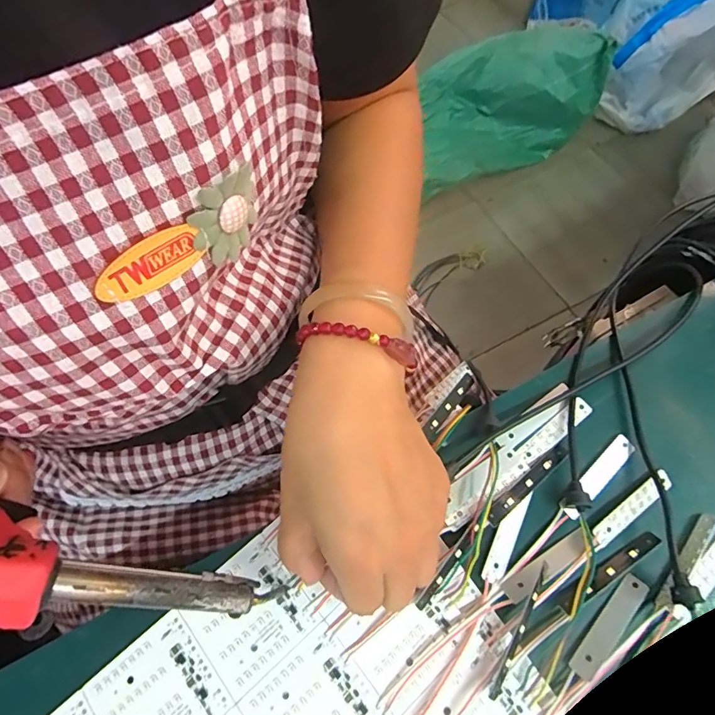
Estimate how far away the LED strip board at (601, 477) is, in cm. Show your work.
Endpoints: (629, 441), (566, 513)
Actual size ≈ 5.6 cm
Size in the image = √((629 − 566)² + (513 − 441)²) = 96 px
Focal length ≈ 460 px
Depth = focal length × actual size / size in the image = 460 × 5.6 / 96 = 26.8 cm
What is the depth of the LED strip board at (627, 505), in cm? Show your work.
Endpoints: (593, 543), (667, 475)
Actual size ≈ 5.7 cm
Size in the image = √((667 − 593)² + (543 − 475)²) = 100 px
Depth = focal length × actual size / size in the image = 460 × 5.7 / 100 = 26.2 cm
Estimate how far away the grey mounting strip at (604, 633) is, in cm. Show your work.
Endpoints: (640, 580), (577, 676)
Actual size ≈ 6.0 cm
Size in the image = √((640 − 577)² + (676 − 580)²) = 115 px
Depth = focal length × actual size / size in the image = 460 × 6.0 / 115 = 24.0 cm
